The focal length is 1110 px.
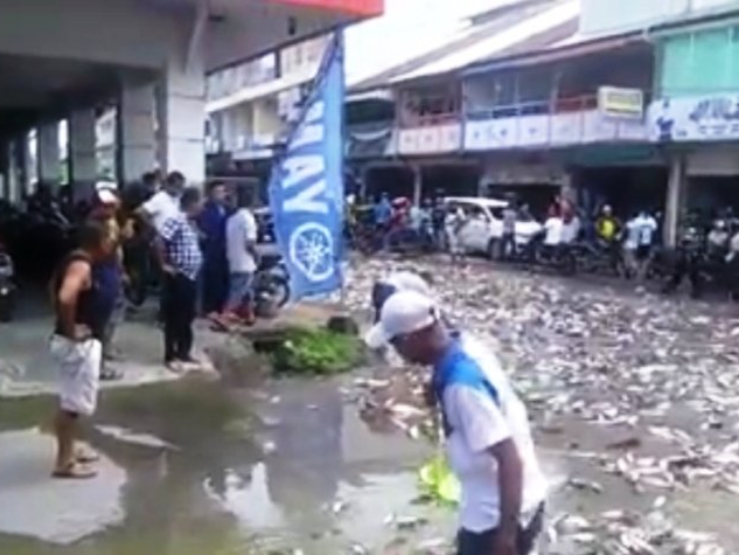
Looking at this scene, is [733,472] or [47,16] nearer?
[733,472]

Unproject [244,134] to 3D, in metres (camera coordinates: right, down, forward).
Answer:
(-5.82, -6.64, 52.07)

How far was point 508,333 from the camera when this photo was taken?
14.3 metres

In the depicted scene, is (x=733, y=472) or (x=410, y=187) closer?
(x=733, y=472)

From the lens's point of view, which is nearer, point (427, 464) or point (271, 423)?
point (427, 464)

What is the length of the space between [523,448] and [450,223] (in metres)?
25.7

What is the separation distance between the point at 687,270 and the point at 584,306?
11.2 ft

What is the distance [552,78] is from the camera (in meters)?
29.6

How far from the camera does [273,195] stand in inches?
416

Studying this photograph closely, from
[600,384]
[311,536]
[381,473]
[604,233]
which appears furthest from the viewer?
[604,233]

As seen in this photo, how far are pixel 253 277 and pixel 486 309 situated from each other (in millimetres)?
5991

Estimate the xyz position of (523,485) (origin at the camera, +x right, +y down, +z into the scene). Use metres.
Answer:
(0.45, 0.61, 3.24)

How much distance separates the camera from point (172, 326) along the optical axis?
938cm

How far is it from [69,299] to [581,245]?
64.0 feet

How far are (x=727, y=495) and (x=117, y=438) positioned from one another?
3903 millimetres

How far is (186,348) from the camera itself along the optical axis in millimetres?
9612

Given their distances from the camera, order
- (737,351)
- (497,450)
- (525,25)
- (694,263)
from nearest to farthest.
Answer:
(497,450) → (737,351) → (694,263) → (525,25)

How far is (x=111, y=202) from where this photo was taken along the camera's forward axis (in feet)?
25.2

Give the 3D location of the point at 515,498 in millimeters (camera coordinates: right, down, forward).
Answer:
(411, 621, 3124)

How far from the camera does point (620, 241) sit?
23796mm

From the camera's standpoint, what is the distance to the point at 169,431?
768 cm

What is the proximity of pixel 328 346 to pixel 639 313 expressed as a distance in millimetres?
7758

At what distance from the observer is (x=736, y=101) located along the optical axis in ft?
71.7
